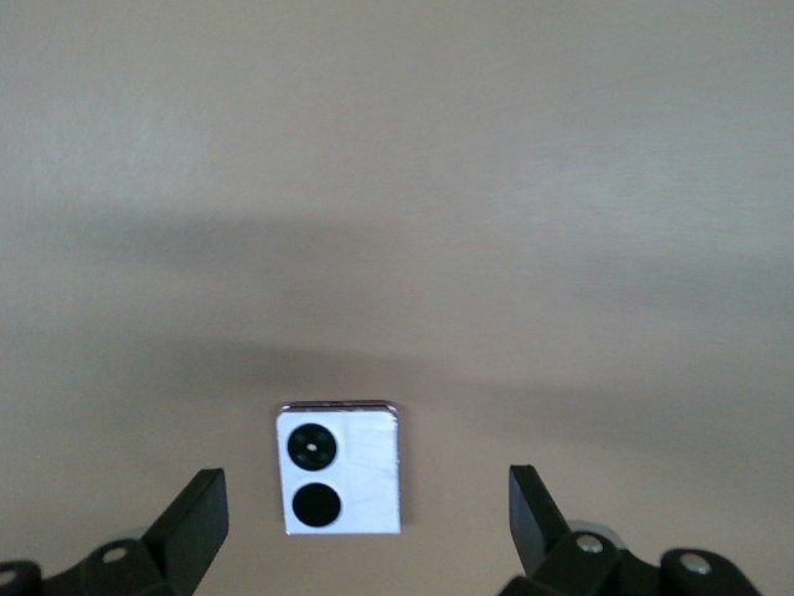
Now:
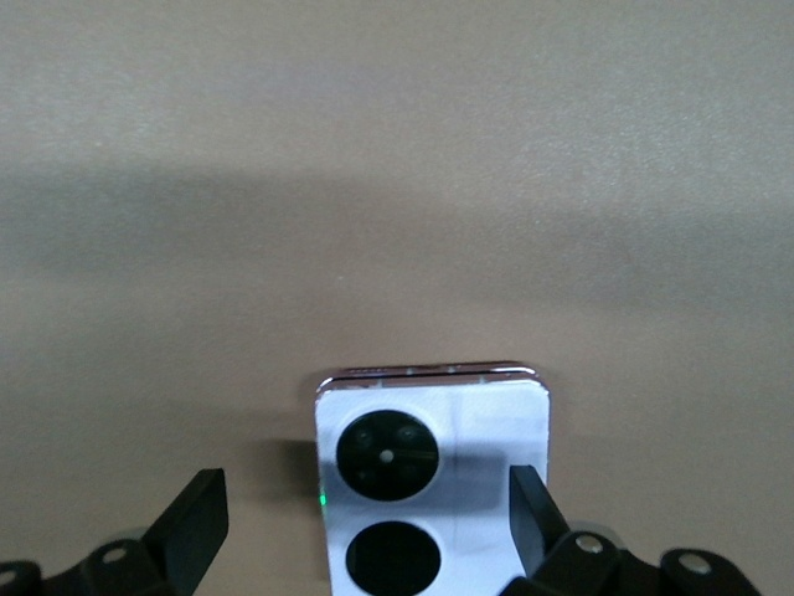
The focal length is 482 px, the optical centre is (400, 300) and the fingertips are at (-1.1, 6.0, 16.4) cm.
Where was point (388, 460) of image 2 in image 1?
[313, 449]
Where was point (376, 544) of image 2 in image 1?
[308, 495]
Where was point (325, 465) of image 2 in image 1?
[281, 450]
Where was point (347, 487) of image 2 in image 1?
[292, 463]
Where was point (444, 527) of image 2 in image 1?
[343, 487]
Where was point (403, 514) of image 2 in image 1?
[321, 479]
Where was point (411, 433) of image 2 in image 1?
[324, 436]
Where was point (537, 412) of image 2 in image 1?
[388, 427]
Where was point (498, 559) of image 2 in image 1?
[372, 507]
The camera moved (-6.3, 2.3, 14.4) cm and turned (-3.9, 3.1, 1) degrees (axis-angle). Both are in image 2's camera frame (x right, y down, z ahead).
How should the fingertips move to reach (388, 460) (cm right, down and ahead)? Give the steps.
In image 1: (313, 449)
Lens distortion: small
Without the rotation = (313, 449) rotated by (3.9, -3.1, -1) degrees = (290, 417)
Shift in x = 290 - 388 = -98 px
Pixels from centre = 290 - 400 = -110 px
Depth = (focal length * move right - pixels from centre * move ahead) / shift = (482 * (-6.3) - (-110) * 14.4) / (-98) = (-3036.6 - (-1584)) / (-98) = -1452.6 / (-98) = 14.8 cm
Right of the camera = (x - centre x) * depth / focal length = (388 - 400) * 14.8 / 482 = -0.4 cm
Down from the camera = (y - centre y) * depth / focal length = (460 - 300) * 14.8 / 482 = 4.9 cm
From the fingertips = (right, down, depth) - fingertips = (-0.4, 4.9, 14.8) - (-1.1, 6.0, 16.4) = (0.7, -1.1, -1.6) cm
Between the fingers? maybe
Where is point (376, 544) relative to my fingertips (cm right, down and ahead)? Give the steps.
In image 1: (308, 495)
Lens distortion: small
Without the rotation = (308, 495) rotated by (3.9, -3.1, -1) degrees = (286, 462)
Shift in x = 286 - 376 = -90 px
Pixels from centre = 286 - 400 = -114 px
Depth = (focal length * move right - pixels from centre * move ahead) / shift = (482 * (-6.3) - (-114) * 14.4) / (-90) = (-3036.6 - (-1641.6)) / (-90) = -1395 / (-90) = 15.5 cm
Right of the camera = (x - centre x) * depth / focal length = (376 - 400) * 15.5 / 482 = -0.8 cm
Down from the camera = (y - centre y) * depth / focal length = (544 - 300) * 15.5 / 482 = 7.8 cm
From the fingertips = (right, down, depth) - fingertips = (-0.8, 7.8, 15.5) - (-1.1, 6.0, 16.4) = (0.3, 1.8, -0.9) cm
Between the fingers? no
